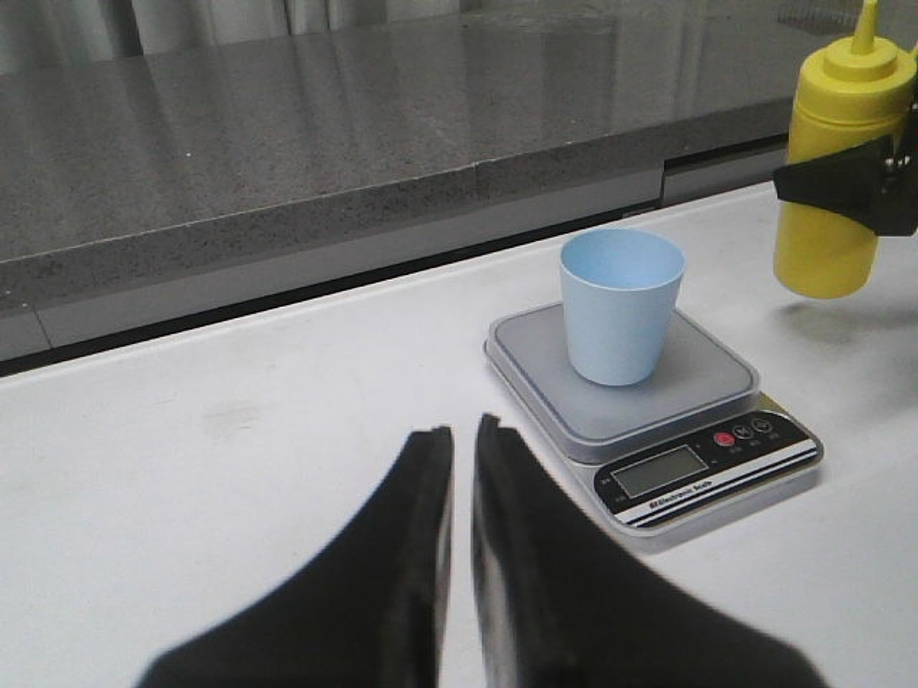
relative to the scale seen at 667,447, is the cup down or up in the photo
up
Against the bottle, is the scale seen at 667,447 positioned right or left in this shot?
left
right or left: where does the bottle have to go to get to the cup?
left
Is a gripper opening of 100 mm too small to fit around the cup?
no
